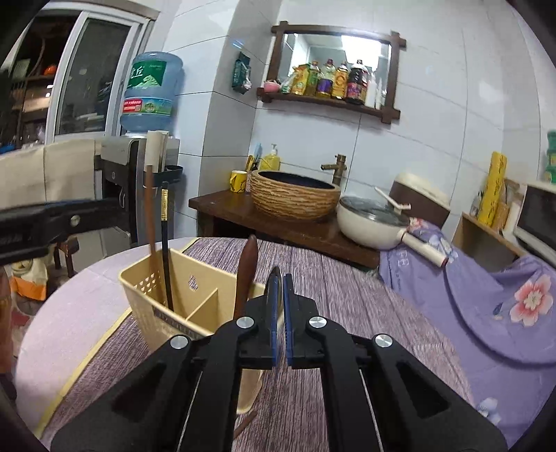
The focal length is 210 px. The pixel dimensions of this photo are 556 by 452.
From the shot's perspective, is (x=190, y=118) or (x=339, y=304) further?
(x=190, y=118)

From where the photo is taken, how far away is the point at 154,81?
2.118ft

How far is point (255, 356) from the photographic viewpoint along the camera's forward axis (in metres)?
0.065

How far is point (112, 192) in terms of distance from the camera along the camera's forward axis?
80.2 centimetres

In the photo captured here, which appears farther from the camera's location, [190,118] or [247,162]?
[247,162]

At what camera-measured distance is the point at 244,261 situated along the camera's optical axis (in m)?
0.170

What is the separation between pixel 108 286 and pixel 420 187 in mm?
1040

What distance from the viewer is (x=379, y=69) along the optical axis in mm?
819

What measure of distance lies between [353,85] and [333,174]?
0.479 metres

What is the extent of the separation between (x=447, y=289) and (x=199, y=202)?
0.973 meters

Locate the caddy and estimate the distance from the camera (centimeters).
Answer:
(184, 291), 21.0 centimeters

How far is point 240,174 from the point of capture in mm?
1086

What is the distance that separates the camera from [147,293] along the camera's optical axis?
0.594 ft

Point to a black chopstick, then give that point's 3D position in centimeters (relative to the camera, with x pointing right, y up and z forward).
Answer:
[165, 243], at (-11.4, -2.0, 19.7)

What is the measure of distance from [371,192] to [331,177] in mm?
226

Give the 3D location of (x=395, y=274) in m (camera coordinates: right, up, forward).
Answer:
(0.384, -0.163, 0.609)

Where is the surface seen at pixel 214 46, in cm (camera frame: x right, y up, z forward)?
(-29.3, 82.0, 69.7)

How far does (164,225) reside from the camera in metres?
0.197
